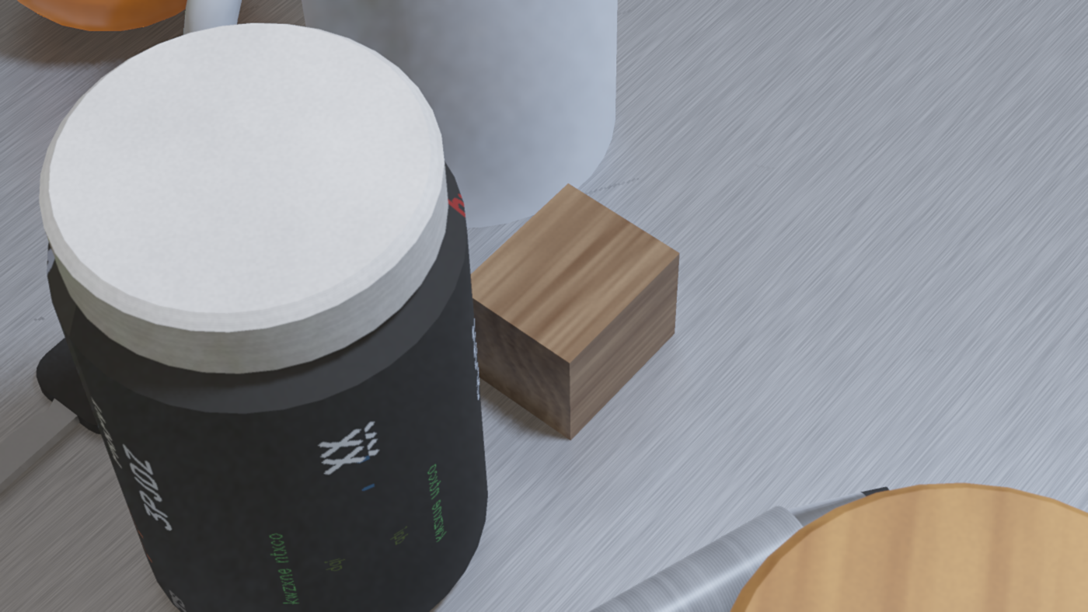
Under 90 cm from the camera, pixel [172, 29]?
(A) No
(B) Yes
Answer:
B
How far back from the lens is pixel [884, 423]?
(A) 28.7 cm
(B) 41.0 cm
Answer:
B
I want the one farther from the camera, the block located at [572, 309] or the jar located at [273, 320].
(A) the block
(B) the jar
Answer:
A
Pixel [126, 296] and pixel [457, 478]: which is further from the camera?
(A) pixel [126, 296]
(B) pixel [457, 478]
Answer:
B
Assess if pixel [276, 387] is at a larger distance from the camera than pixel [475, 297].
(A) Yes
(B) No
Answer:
B
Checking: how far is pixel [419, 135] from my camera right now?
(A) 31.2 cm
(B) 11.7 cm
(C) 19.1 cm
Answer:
A
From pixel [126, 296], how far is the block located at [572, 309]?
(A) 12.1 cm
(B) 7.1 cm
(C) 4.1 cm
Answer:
A
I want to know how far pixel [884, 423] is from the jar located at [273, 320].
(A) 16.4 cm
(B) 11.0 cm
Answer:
A
